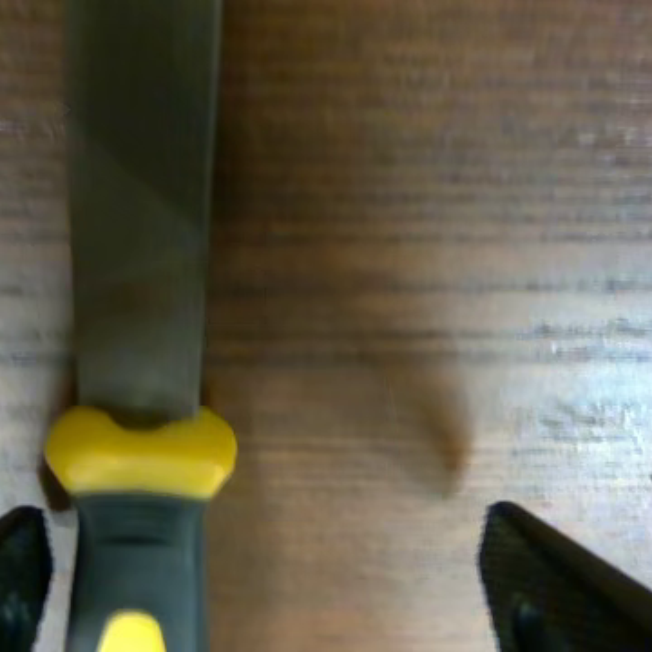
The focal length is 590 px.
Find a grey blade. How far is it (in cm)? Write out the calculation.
Position in the image: (142, 42)
Edges: (71, 210), (209, 210)
Span in the image = 209 - 71 = 138 px
Physical span ≈ 1.6 cm
Distance from the camera = focal length × physical span / span in the image = 590 × 1.6 / 138 = 6.8 cm
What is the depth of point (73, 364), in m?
0.09
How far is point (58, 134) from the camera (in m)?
0.07
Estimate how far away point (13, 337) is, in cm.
8.3
